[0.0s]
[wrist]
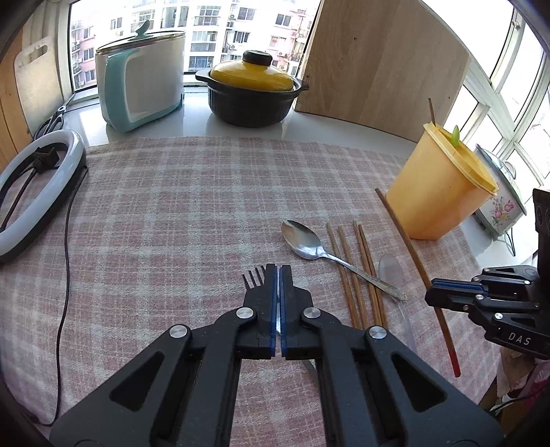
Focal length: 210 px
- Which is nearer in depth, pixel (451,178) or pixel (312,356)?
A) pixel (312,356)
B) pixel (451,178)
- A
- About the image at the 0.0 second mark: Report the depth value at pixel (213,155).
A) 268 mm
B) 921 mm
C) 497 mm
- A
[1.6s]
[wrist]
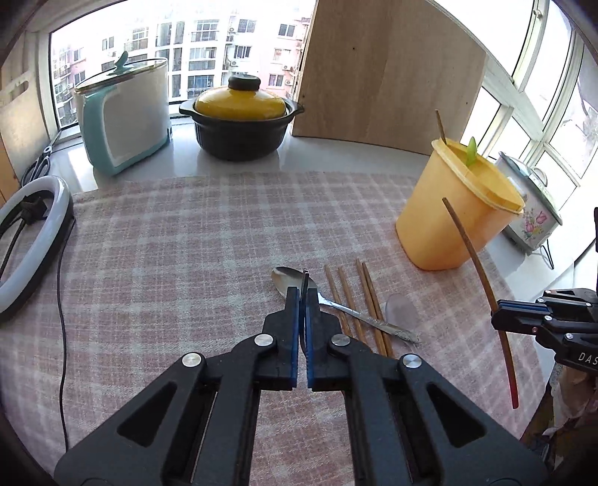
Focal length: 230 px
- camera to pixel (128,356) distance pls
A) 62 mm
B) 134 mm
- B
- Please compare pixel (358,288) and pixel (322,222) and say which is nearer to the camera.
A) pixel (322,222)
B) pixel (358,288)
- B
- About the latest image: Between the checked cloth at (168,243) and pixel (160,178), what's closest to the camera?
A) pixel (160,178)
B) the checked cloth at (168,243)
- B
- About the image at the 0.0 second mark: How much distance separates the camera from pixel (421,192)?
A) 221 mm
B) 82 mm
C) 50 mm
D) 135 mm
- A
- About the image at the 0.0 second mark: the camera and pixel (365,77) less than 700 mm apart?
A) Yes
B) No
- A
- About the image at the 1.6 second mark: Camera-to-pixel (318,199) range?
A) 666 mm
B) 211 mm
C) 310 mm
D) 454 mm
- C
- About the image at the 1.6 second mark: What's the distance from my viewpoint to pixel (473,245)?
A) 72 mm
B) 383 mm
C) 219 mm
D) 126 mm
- C
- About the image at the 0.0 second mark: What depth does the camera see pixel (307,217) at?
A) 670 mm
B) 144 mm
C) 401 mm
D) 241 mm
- D
